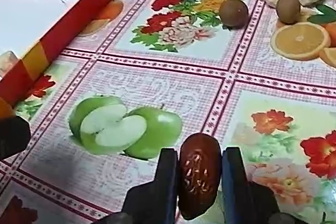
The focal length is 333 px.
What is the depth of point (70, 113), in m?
0.237
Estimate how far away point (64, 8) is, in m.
0.350
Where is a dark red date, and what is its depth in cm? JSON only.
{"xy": [199, 176], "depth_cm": 11.4}
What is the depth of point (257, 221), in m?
0.081
